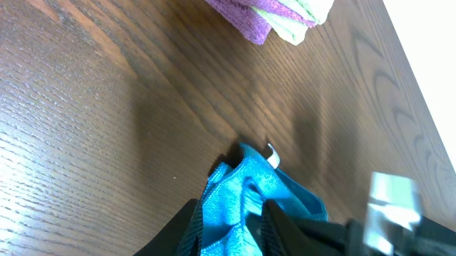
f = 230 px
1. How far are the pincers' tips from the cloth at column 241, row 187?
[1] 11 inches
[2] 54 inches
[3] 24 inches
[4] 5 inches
4
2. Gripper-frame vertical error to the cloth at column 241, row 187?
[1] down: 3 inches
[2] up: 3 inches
1
